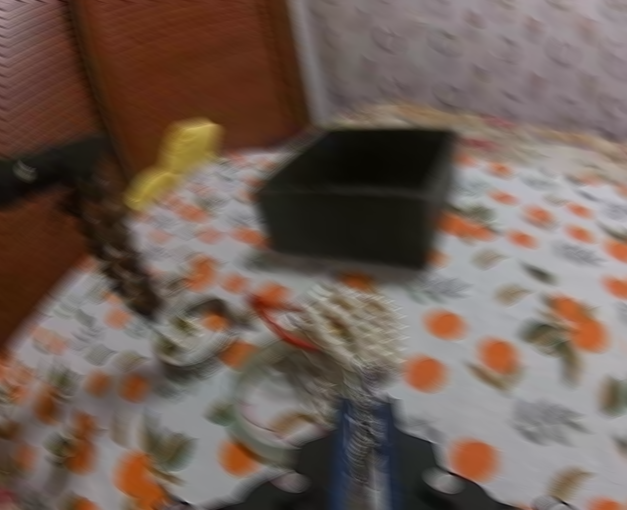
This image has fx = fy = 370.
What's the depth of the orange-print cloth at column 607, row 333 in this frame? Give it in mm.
approximately 161 millimeters

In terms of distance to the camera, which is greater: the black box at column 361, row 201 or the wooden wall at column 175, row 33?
the wooden wall

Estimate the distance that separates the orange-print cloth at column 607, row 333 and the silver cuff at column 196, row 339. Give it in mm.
approximately 263 millimeters

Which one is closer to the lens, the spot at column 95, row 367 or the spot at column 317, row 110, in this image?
the spot at column 95, row 367

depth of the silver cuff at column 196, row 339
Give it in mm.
approximately 240 millimeters

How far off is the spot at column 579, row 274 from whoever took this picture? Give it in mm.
approximately 203 millimeters

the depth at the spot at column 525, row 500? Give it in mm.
approximately 110 millimeters

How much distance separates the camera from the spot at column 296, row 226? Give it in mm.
approximately 266 millimeters

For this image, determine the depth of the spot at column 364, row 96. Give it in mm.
approximately 2203 millimeters

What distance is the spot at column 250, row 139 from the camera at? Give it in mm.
approximately 1240 millimeters

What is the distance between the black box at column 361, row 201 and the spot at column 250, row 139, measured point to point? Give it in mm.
approximately 1109 millimeters

